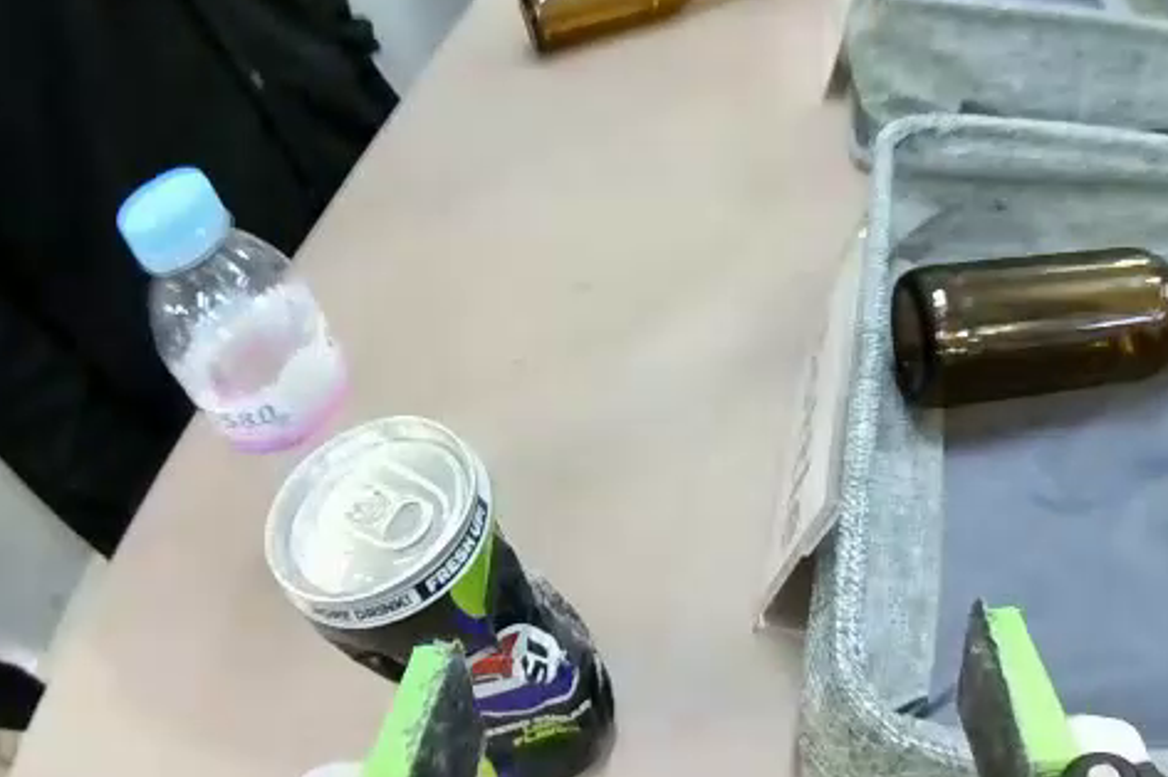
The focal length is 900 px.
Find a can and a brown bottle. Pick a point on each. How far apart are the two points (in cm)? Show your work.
Can: pixel (389, 550), depth ≈ 19.6 cm
Brown bottle: pixel (1077, 320), depth ≈ 29.7 cm
Offset in the image plane ≈ 24.3 cm
Depth offset = 29.7 - 19.6 = 10.1 cm
Distance = √(offset in the image plane² + depth offset²) = √(24.3² + 10.1²) = 26.3 cm
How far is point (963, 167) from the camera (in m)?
0.36
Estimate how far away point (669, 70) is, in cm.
56.2
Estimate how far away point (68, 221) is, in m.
0.55
